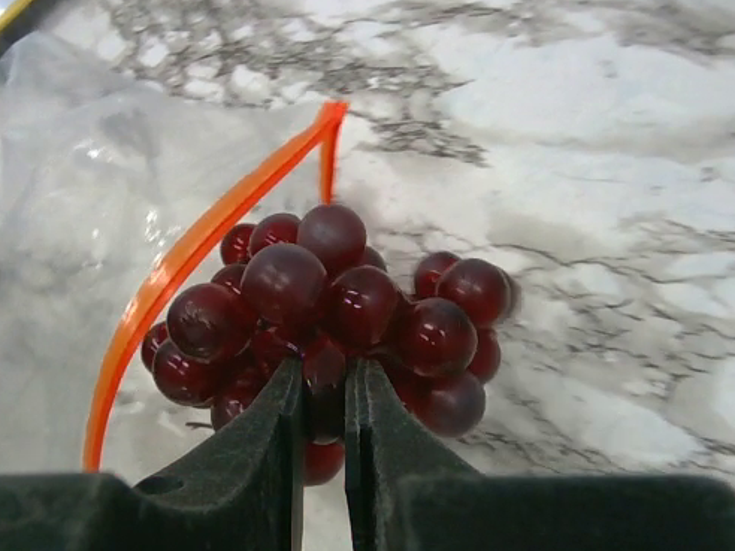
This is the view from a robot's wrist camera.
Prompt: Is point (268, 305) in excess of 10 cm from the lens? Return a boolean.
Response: true

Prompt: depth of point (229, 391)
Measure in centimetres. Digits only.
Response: 16.7

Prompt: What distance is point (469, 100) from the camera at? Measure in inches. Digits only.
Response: 12.8

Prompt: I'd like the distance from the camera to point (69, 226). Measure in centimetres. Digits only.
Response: 36.8

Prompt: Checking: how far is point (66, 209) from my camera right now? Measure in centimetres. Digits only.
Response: 37.4

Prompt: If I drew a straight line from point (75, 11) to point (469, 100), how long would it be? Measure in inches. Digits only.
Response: 13.2

